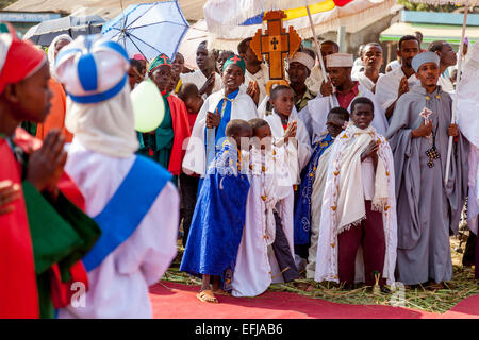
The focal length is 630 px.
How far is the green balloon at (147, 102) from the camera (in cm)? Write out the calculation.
Opposite edges: (144, 80), (152, 131)
Real size ~ 26.0 cm
Apparent size = sqrt((152 - 144)**2 + (131 - 80)**2) = 52 px
Distance = focal length * real size / apparent size = 630 * 26.0 / 52 = 315.0 cm
